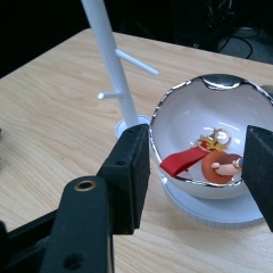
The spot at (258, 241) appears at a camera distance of 9.2 inches.
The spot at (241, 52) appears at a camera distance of 63.7 inches.
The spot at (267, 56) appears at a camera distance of 60.2 inches.
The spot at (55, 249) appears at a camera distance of 2.1 inches.
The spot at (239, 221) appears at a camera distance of 9.5 inches.
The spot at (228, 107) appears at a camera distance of 11.4 inches.
